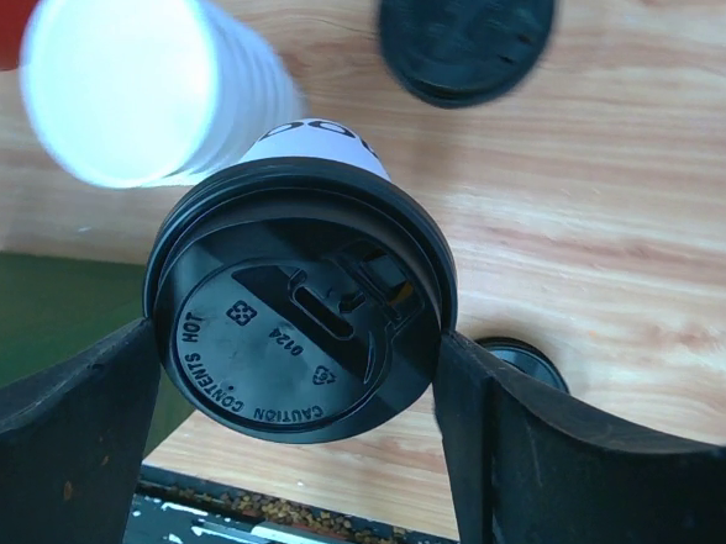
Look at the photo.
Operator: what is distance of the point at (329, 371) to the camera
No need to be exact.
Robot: 14 centimetres.
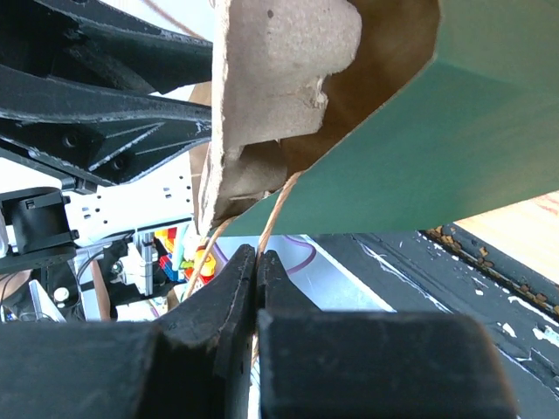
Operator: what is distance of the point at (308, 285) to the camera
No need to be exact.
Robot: 65 centimetres.
